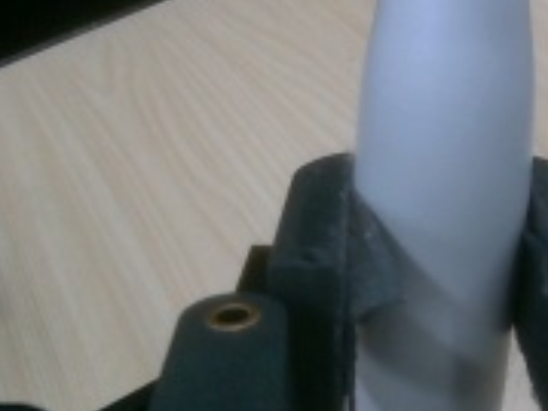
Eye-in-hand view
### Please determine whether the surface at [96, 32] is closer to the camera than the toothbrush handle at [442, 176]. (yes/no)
no

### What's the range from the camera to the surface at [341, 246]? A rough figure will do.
around 77 mm

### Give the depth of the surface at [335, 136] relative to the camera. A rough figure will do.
around 420 mm

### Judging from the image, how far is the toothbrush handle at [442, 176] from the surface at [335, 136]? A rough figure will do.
around 342 mm

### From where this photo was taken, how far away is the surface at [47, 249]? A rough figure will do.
around 409 mm

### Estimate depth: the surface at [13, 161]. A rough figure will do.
around 460 mm

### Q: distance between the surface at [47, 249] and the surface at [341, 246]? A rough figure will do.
around 359 mm

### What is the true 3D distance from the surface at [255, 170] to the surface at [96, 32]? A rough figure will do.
around 207 mm

